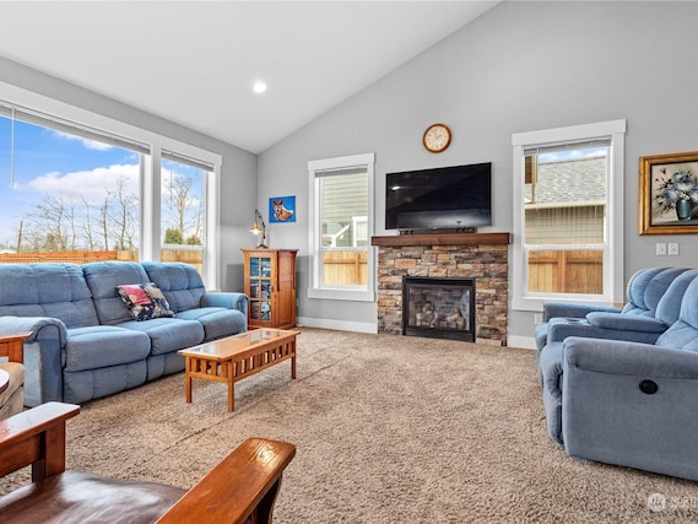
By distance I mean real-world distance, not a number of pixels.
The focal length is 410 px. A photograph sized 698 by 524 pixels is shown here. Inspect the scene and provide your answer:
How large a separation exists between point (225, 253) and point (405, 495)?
14.6 feet

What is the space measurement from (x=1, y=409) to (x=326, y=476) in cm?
156

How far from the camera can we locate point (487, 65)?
4.58 m

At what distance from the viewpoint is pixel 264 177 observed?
601 cm

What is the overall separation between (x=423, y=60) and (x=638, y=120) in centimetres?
238

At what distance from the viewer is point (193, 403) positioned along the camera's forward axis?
264 centimetres

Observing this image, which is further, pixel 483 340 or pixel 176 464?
pixel 483 340

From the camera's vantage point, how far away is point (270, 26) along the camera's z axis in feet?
12.5

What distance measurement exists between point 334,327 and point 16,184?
366cm

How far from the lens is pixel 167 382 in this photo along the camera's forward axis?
310cm

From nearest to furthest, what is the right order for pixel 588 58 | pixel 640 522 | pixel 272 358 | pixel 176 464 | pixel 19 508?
pixel 19 508 < pixel 640 522 < pixel 176 464 < pixel 272 358 < pixel 588 58

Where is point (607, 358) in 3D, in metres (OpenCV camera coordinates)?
(1.15, 0.43, 1.81)

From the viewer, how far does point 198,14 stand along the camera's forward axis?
3418 mm

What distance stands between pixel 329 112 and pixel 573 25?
2908 mm

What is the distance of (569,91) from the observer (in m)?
4.21

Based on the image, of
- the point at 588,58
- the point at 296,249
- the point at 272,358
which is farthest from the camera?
the point at 296,249

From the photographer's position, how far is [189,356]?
2.59m

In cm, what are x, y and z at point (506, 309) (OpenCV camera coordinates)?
(173, 53, 448)

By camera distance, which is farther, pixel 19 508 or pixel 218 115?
pixel 218 115

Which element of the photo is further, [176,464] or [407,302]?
[407,302]

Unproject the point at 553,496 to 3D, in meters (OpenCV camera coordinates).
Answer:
(0.82, 0.94, 1.64)

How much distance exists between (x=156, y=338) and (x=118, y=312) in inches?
28.3

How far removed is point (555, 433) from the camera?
6.68 feet
